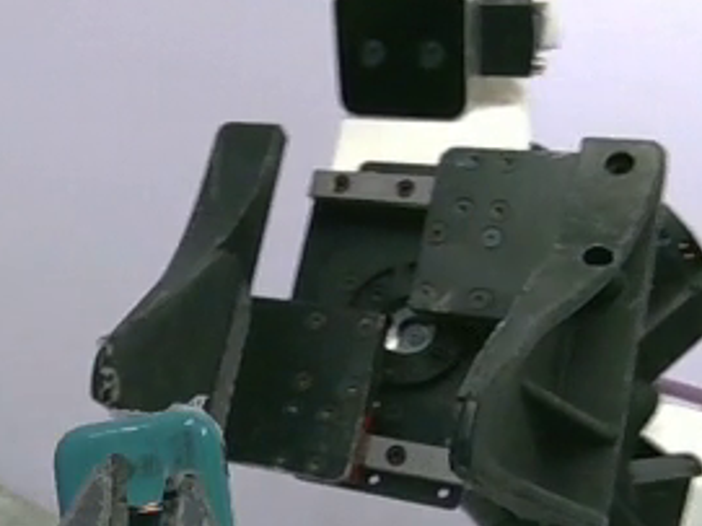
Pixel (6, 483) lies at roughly 84 centimetres from the camera.
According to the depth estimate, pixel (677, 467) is 39 centimetres from the camera.
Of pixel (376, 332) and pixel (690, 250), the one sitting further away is pixel (690, 250).
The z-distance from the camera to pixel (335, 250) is 32 centimetres.
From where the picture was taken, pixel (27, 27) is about 81 centimetres away.
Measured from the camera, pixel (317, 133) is 78 centimetres away.
